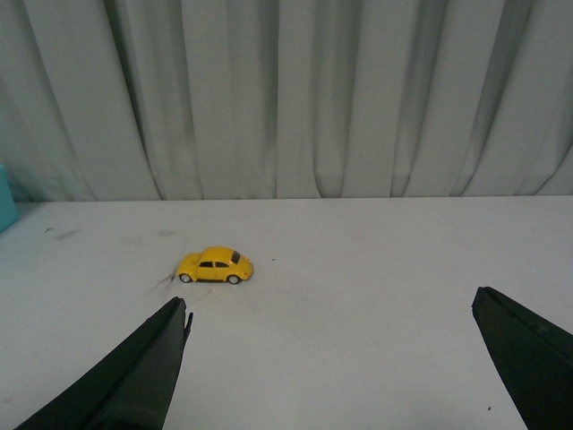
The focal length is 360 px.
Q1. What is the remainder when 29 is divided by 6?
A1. 5

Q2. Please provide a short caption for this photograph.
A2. Toy car on a white table

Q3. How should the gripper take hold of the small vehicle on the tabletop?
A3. Gently, across its sides

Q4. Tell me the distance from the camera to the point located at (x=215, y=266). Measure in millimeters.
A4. 470 mm

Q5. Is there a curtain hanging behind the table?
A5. Yes, a pale curtain hangs behind the table.

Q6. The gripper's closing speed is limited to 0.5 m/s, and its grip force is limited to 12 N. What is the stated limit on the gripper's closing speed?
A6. 0.5 m/s

